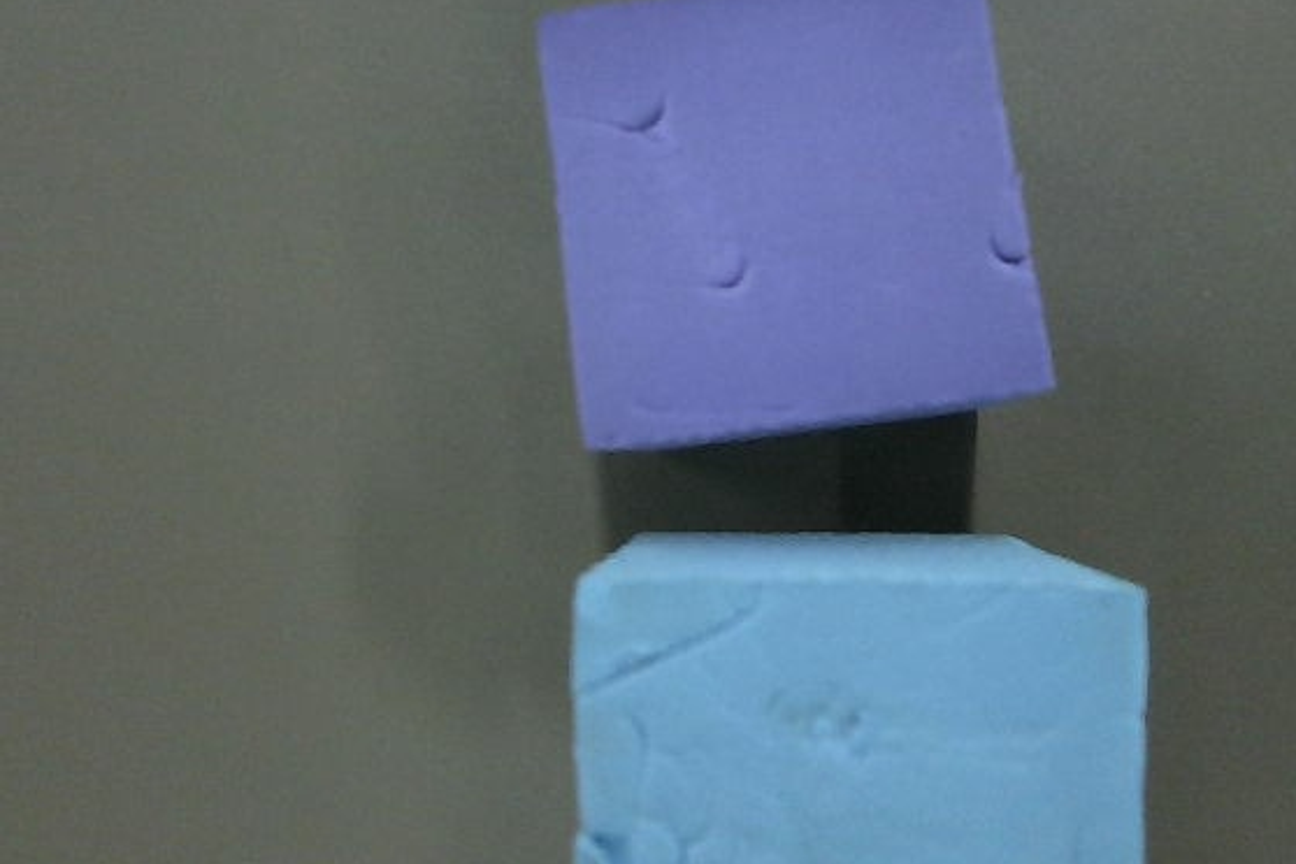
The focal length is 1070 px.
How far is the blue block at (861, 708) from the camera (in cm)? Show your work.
Physical span: about 6.4 cm
Edge pixels: (574, 708), (1146, 708)
Apparent span = 1146 - 574 = 572 px
Depth = focal length * physical span / apparent span = 1070 * 6.4 / 572 = 12.0 cm
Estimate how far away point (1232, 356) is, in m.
0.195
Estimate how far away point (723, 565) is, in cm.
13.4
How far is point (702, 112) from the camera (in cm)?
14.4
